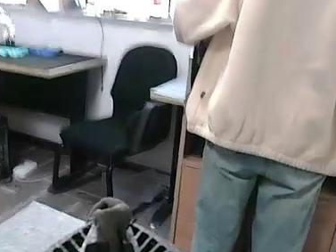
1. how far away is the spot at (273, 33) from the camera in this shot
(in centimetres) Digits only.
90.9
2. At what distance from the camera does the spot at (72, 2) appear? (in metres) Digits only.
2.324
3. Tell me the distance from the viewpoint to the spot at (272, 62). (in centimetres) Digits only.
93.2
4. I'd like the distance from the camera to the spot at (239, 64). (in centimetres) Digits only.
94.9
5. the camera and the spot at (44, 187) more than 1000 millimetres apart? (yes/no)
yes
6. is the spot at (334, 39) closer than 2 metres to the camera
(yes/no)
yes
